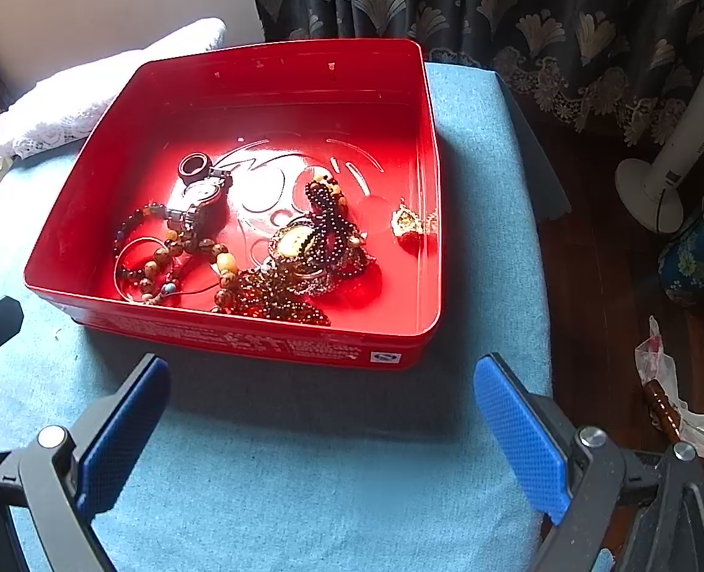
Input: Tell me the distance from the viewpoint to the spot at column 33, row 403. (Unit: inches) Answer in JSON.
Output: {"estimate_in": 8.1}
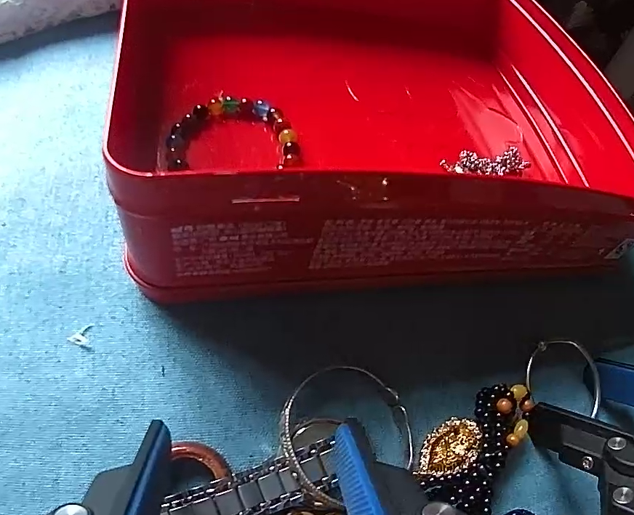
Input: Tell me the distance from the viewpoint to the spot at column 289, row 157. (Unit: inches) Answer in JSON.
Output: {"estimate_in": 7.6}
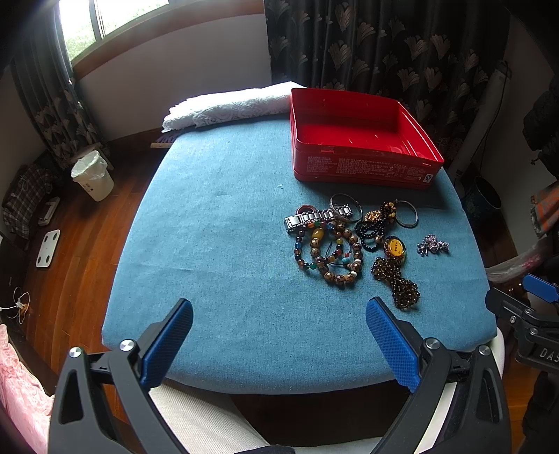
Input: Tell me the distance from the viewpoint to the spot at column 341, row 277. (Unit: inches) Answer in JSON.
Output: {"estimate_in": 8.9}
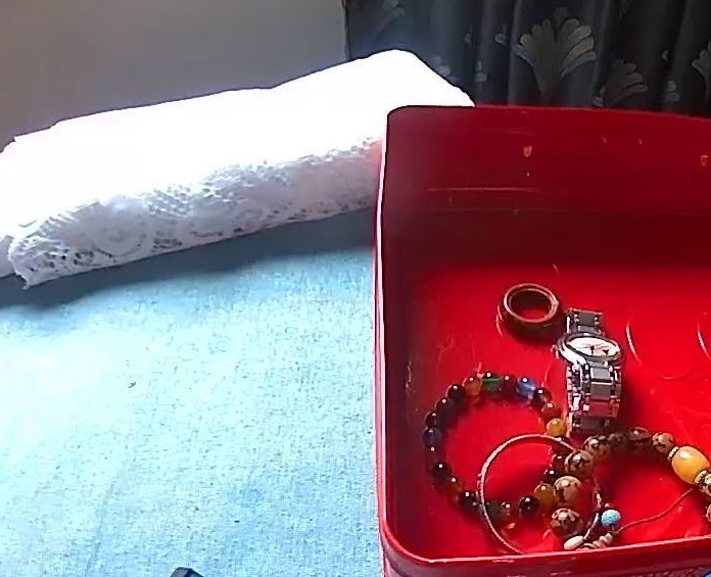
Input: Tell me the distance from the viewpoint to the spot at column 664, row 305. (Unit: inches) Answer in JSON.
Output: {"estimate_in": 11.3}
